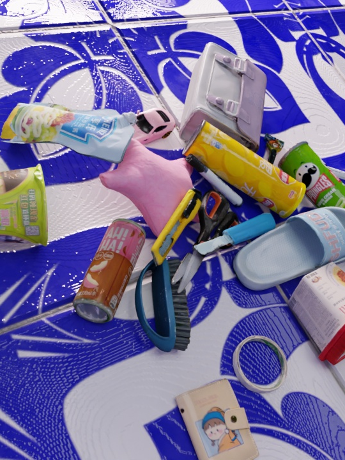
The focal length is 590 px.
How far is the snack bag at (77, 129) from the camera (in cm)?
88.0
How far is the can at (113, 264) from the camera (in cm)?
81.7
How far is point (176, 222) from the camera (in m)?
0.857
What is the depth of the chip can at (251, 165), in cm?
100.7
